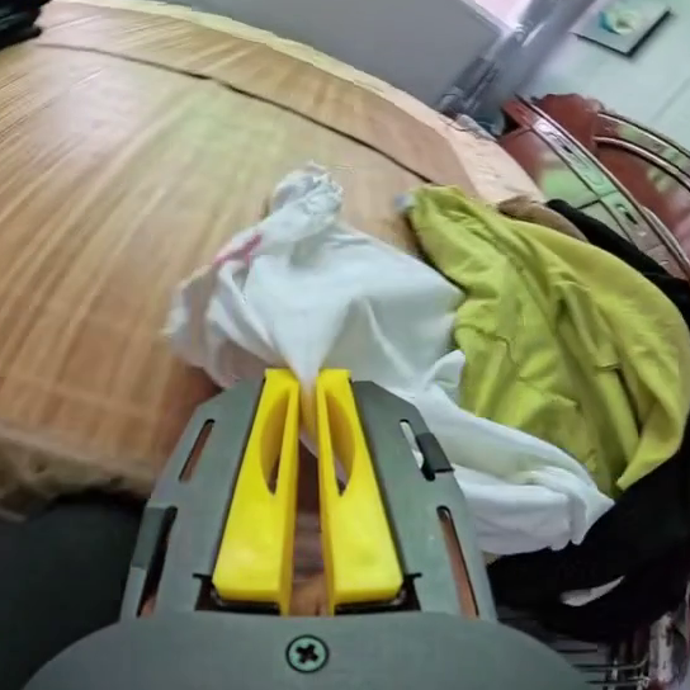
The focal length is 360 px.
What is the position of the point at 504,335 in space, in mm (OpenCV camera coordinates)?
(218, -17, 463)

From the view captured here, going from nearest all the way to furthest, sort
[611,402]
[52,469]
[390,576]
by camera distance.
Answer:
[390,576], [52,469], [611,402]

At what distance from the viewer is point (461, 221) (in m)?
0.640

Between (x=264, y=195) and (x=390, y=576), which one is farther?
(x=264, y=195)

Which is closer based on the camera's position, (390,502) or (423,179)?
(390,502)

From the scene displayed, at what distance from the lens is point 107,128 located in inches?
17.37

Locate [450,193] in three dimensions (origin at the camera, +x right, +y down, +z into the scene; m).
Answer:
(0.217, -0.310, 0.682)

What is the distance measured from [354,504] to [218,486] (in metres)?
0.031

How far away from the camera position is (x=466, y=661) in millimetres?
38

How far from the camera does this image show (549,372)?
46.7cm

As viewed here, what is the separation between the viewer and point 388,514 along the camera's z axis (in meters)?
0.070

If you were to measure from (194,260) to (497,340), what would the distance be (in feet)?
1.291

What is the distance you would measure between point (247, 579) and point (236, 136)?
713 mm

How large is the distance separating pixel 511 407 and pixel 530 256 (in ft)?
0.909

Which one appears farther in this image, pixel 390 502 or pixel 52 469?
pixel 52 469

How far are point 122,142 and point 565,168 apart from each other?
178.0 centimetres

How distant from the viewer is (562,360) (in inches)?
19.01

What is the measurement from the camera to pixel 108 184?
38.0 centimetres

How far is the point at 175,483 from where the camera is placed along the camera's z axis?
0.071 m

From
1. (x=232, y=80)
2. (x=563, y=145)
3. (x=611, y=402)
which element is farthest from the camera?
(x=563, y=145)

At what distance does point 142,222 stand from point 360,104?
1.047m

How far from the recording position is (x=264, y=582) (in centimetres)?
5.4

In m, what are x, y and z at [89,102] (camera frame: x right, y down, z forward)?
(-0.448, -0.462, 0.462)
